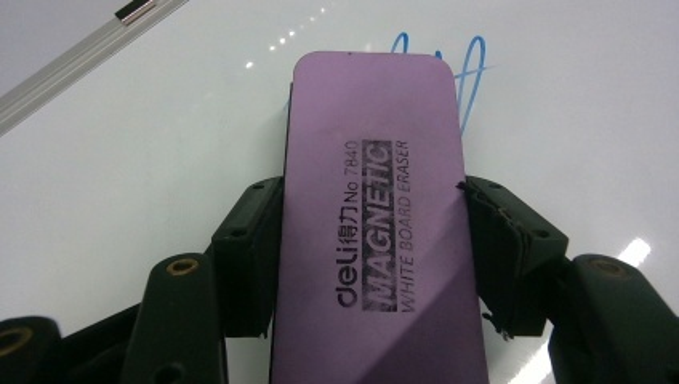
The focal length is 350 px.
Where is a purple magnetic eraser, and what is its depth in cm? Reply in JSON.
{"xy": [378, 324], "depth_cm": 7.4}
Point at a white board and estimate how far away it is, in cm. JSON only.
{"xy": [130, 164], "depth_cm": 13.7}
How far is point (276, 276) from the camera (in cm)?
7.9
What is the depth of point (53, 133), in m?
0.14
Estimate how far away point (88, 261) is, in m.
0.12
